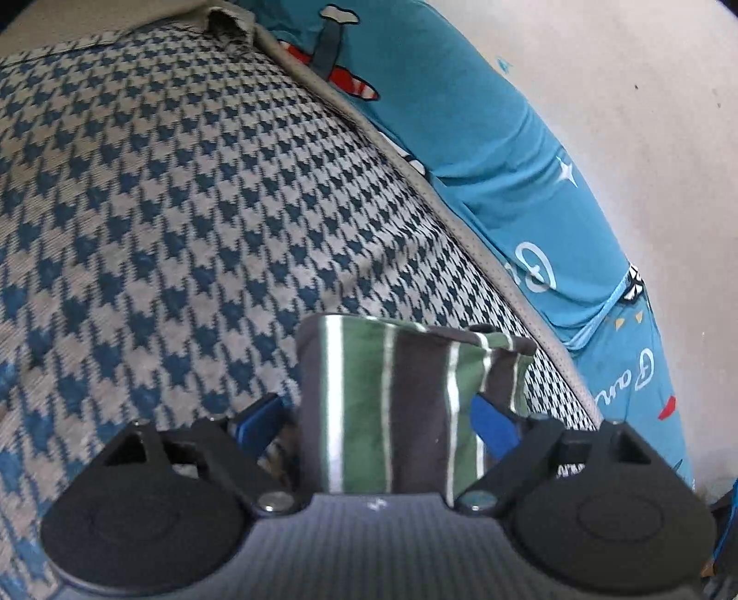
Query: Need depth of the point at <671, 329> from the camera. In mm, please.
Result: 504 millimetres
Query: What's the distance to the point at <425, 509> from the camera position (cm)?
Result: 6.2 centimetres
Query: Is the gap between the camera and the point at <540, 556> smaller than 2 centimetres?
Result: no
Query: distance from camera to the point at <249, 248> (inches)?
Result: 7.1 inches
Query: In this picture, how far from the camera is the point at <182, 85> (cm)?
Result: 18.0 centimetres
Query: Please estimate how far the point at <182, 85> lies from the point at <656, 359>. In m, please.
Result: 0.729 metres
